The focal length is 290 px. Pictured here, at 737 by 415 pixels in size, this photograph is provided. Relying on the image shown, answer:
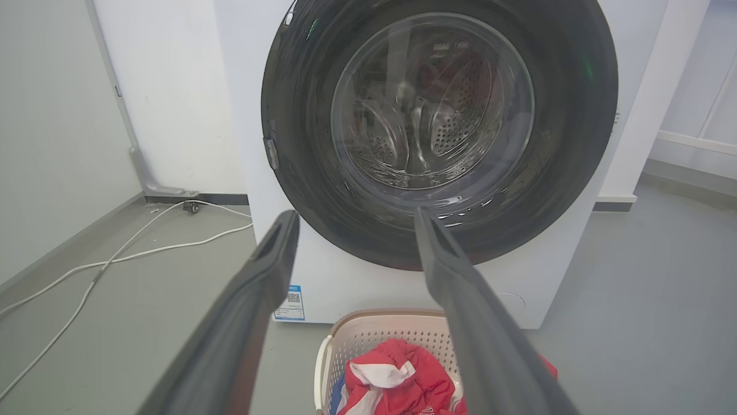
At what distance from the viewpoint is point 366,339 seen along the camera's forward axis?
569 mm

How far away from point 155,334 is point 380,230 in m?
0.613

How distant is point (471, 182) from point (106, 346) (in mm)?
878

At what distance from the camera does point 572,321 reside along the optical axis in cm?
72.4

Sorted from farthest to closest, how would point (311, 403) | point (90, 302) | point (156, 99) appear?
point (156, 99)
point (90, 302)
point (311, 403)

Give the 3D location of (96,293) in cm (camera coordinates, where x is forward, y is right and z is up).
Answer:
(79.2, -75.7, -23.9)

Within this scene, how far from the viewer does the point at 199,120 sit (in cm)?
105.0

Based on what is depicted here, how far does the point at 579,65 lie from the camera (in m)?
0.357

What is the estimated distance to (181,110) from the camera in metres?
1.032

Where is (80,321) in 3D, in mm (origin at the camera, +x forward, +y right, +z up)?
(709, -725, -286)

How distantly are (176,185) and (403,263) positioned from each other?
3.609 feet

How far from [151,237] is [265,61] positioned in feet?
3.047

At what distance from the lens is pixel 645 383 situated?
0.579 meters

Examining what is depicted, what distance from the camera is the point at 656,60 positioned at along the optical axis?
892 millimetres

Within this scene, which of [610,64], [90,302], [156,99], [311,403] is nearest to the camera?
[610,64]

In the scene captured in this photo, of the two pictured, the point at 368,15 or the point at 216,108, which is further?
the point at 216,108

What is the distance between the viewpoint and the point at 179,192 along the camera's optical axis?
45.81 inches

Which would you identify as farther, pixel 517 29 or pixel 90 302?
pixel 90 302

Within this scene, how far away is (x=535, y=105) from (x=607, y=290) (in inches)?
28.00

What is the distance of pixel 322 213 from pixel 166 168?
1.007m

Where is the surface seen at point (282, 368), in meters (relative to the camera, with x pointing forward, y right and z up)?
(0.613, -0.179, -0.334)

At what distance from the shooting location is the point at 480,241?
48.9cm

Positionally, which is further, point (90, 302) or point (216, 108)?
point (216, 108)
